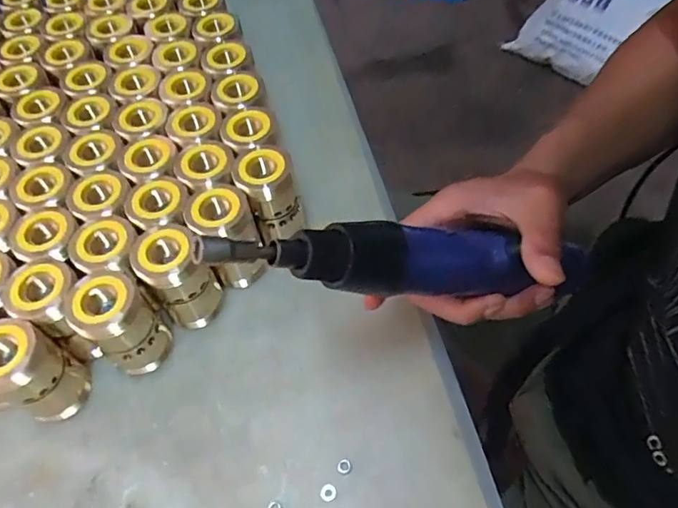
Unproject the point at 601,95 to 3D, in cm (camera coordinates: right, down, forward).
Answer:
(20.2, -12.2, 40.5)

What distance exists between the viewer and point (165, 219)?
13.25 inches

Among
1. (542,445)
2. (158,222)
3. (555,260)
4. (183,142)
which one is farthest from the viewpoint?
(542,445)

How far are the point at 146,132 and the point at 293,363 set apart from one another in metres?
0.197

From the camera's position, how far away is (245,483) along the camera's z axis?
0.314 meters

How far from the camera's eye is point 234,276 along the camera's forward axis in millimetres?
377

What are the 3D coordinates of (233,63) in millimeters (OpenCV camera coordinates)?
(-85, -154, 424)

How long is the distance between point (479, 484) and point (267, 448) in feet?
0.417

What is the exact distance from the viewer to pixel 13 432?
0.337 m

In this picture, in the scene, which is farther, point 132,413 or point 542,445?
point 542,445

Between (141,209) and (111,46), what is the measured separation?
18.4 centimetres

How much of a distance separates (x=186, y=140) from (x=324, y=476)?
24.1cm

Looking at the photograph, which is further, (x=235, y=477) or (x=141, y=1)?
(x=141, y=1)

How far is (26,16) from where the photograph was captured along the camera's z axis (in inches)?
18.37

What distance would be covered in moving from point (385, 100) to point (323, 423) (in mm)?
1504

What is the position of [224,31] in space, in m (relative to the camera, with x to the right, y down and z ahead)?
(-0.096, -0.188, 0.443)

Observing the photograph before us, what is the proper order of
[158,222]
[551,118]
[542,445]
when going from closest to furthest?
[158,222] < [542,445] < [551,118]

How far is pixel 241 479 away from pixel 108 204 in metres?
0.195

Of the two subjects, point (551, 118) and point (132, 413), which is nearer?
point (132, 413)

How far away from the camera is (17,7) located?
18.71 inches

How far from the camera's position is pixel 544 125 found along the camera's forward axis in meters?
1.826

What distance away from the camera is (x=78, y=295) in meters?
0.306

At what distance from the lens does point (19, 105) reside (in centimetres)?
40.2
